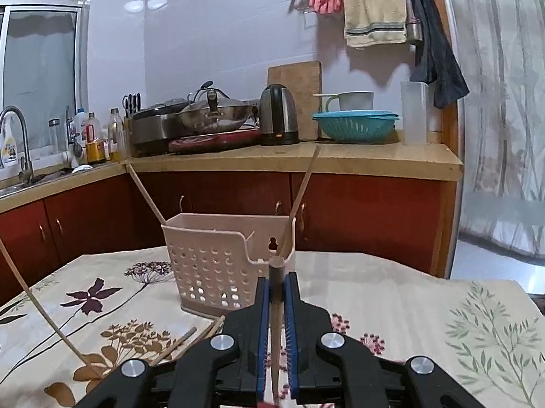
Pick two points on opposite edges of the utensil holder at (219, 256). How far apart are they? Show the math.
Actual size ≈ 14.8 cm
Edges: (222, 314), (225, 214)
Size in pixels = √((225 - 222)² + (314 - 214)²) = 100 px
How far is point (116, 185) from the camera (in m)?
1.020
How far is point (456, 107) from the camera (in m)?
0.877
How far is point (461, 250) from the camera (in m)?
1.235
